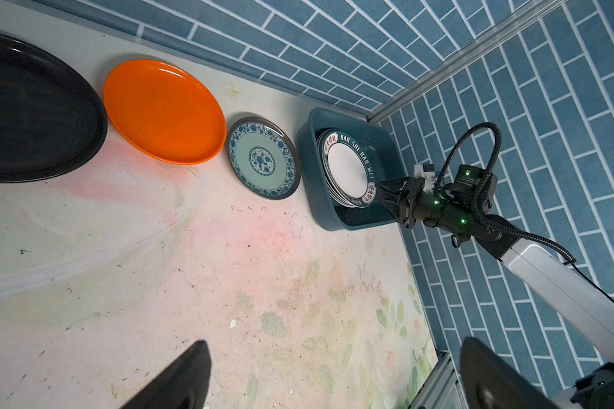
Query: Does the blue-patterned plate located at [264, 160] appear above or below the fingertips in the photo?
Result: Above
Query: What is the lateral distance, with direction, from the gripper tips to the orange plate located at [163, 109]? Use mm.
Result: left: 242
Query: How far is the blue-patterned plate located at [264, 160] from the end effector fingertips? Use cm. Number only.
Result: 42
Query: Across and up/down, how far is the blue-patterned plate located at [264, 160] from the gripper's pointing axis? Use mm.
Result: left: 124, then down: 59
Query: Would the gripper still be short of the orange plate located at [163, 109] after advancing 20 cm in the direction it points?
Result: Yes
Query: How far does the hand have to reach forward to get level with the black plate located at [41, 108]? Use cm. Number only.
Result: 23
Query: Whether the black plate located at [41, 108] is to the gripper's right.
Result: No
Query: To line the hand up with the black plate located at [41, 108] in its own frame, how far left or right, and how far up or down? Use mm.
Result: left: 310, then up: 51
